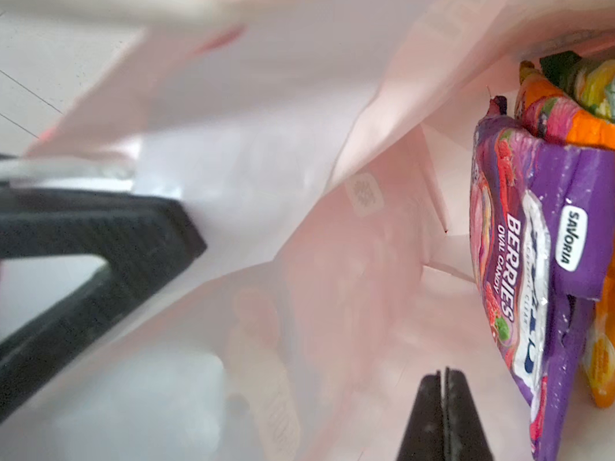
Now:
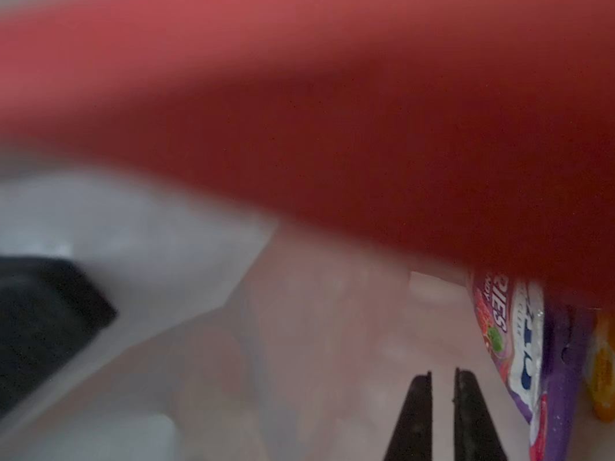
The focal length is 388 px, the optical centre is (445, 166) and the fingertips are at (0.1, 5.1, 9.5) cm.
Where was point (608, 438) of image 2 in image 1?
[604, 422]
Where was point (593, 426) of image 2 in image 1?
[590, 411]
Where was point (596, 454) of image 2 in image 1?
[591, 436]
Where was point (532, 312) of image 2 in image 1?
[537, 301]
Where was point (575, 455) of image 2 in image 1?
[571, 434]
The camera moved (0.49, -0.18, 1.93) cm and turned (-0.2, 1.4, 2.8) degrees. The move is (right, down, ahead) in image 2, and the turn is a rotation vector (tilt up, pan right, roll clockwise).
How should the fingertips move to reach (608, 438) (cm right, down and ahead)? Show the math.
Same point in image 1: (604, 422)
Lens distortion: small
With the camera's turn undone = (604, 422) rotated by (0.2, -1.4, -2.8) degrees = (605, 410)
Parallax in y = 410 − 438 = -28 px
Pixels from centre = 410 − 166 = 244 px
Depth = (focal length × move down − pixels from centre × move ahead) ÷ parallax = (388 × (-0.18) − 244 × 1.93) ÷ (-28) = (-69.84 − 470.92) ÷ (-28) = -540.76 ÷ (-28) = 19.3 cm
Right of the camera ≈ 8.1 cm
Down from the camera ≈ 12.6 cm
From the fingertips = (right, down, depth) − fingertips = (8.1, 12.6, 19.3) − (0.1, 5.1, 9.5) = (8.0, 7.5, 9.8) cm
If I closed now, would that point be between the fingertips? no
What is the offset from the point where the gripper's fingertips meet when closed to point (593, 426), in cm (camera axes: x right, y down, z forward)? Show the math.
Same point in image 1: (590, 411)
Lens distortion: small
With the camera's turn undone = (590, 411) rotated by (0.2, -1.4, -2.8) degrees = (591, 400)
Parallax in y = 400 − 426 = -26 px
Pixels from centre = 400 − 166 = 234 px
Depth = (focal length × move down − pixels from centre × move ahead) ÷ parallax = (388 × (-0.18) − 234 × 1.93) ÷ (-26) = (-69.84 − 451.62) ÷ (-26) = -521.46 ÷ (-26) = 20.1 cm
Right of the camera ≈ 7.7 cm
Down from the camera ≈ 12.5 cm
From the fingertips = (right, down, depth) − fingertips = (7.7, 12.5, 20.1) − (0.1, 5.1, 9.5) = (7.6, 7.4, 10.6) cm
If I closed now, would that point be between the fingertips? no
